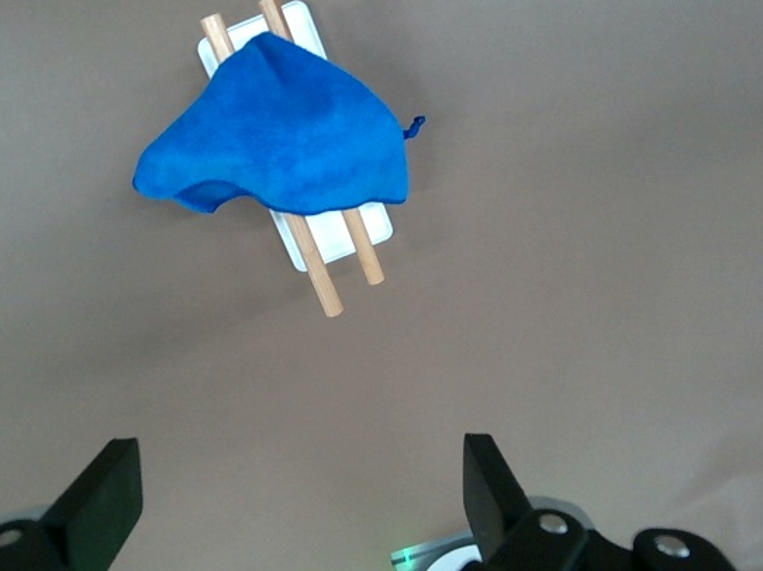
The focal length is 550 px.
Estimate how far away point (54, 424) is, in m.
0.588
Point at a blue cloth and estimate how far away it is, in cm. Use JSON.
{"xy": [286, 131], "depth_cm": 37.5}
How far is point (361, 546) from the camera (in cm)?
66.6
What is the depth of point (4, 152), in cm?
50.6
